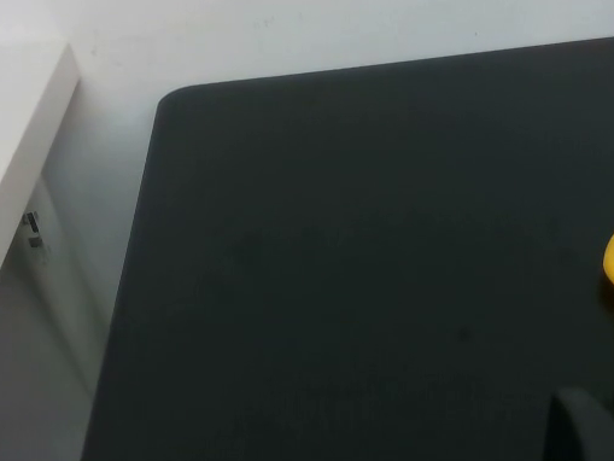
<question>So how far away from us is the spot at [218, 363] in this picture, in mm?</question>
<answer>406</answer>
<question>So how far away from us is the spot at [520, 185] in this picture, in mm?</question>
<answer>509</answer>
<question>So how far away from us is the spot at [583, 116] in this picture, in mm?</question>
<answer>570</answer>
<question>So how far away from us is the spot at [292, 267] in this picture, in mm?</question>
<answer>464</answer>
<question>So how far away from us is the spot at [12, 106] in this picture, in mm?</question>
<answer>568</answer>
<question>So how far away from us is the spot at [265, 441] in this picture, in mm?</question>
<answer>363</answer>
